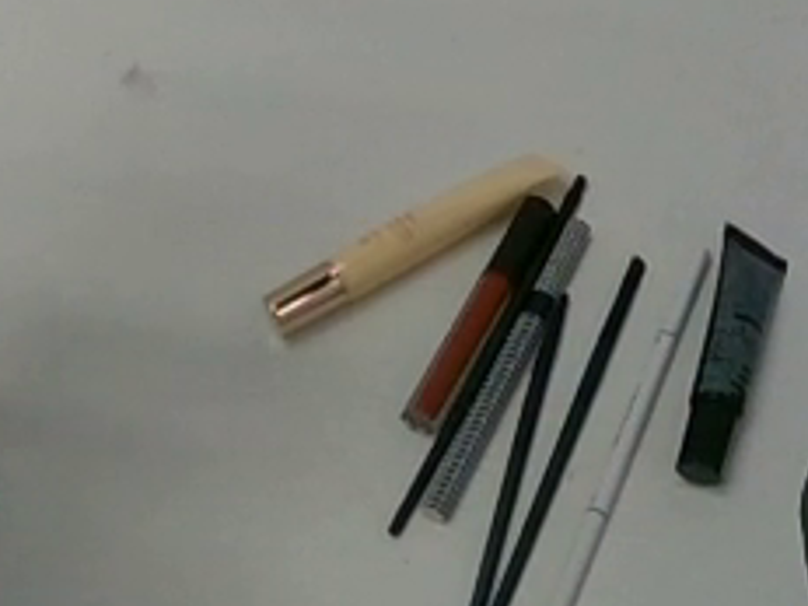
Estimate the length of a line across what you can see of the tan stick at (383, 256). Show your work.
True size ≈ 12.6 cm
Edges: (272, 315), (560, 165)
Size in pixels = sqrt((560 - 272)^2 + (315 - 165)^2) = 325 px
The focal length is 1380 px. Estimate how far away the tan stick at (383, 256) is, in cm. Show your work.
Distance from the camera = focal length * true size / size in pixels = 1380 * 12.6 / 325 = 53.5 cm
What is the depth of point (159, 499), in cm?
48.9
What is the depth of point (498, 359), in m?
0.492
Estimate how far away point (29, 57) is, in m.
0.626
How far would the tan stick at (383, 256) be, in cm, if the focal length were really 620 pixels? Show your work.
Distance from the camera = focal length * true size / size in pixels = 620 * 12.6 / 325 = 24.0 cm
